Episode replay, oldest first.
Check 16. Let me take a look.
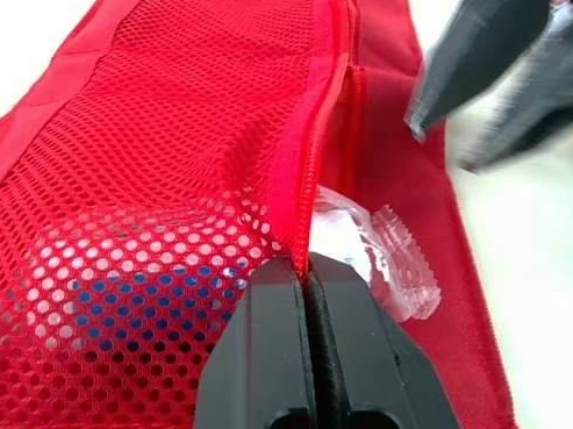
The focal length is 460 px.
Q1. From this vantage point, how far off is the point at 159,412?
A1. It's 9.1 cm away.

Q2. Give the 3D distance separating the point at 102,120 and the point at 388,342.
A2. Estimated: 12.7 cm.

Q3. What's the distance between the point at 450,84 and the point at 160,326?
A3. Roughly 9.7 cm.

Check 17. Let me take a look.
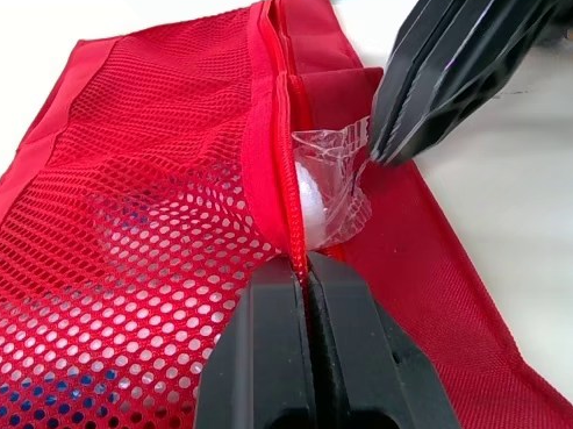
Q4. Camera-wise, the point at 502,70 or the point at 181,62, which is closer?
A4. Pretty sure it's the point at 502,70.

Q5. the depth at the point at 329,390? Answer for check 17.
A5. Maybe 6.1 cm.

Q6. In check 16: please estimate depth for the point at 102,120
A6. Around 15.2 cm.

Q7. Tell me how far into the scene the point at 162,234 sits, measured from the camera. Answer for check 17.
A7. That's 12.7 cm.

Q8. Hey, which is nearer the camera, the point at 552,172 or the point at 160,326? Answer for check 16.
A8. The point at 160,326, by the look of it.

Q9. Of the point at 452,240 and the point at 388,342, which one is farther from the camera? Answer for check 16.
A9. The point at 452,240, it's more distant.

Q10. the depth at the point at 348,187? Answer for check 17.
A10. Maybe 14.4 cm.

